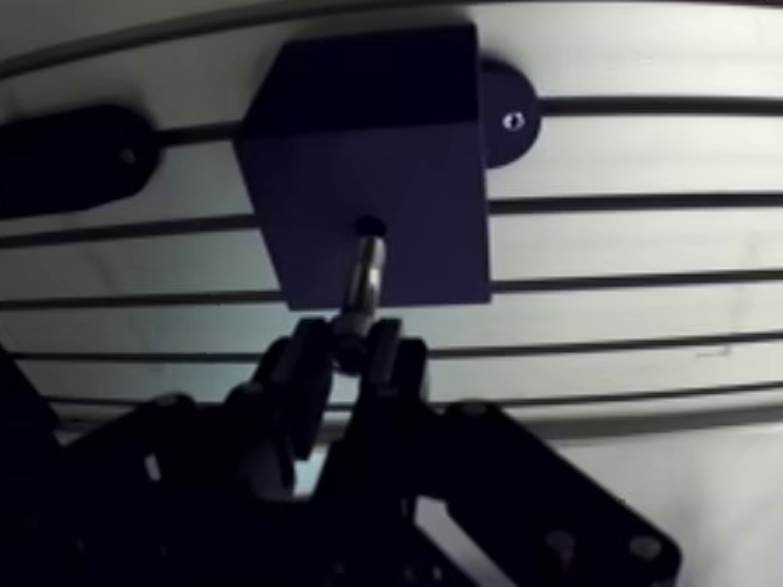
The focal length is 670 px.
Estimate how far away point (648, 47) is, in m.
0.236
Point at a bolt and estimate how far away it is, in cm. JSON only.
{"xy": [511, 120], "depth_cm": 24.9}
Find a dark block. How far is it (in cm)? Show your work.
Location: (358, 141)
Opposite edges: (245, 177), (483, 163)
Size in pixels = √((483 − 245)² + (177 − 163)²) = 238 px
Actual size ≈ 7.3 cm
Distance from the camera = focal length × actual size / size in pixels = 670 × 7.3 / 238 = 20.6 cm
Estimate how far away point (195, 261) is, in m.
0.317
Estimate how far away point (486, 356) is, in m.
0.367
